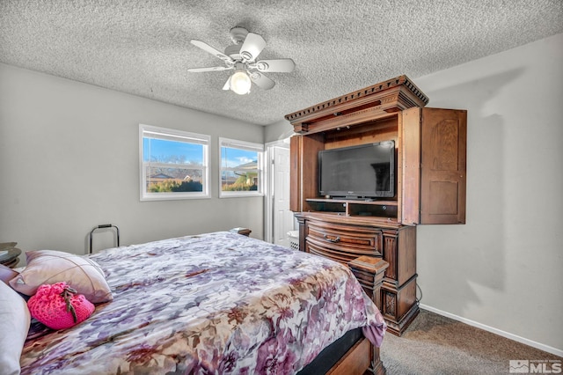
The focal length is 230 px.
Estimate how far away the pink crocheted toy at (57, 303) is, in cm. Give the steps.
Edge pixels: (38, 287), (86, 320)
Real size ≈ 21.9 cm
Size in pixels = √((86 − 38)² + (320 − 287)²) = 58 px
Distance from the camera = focal length × real size / size in pixels = 230 × 21.9 / 58 = 86.8 cm
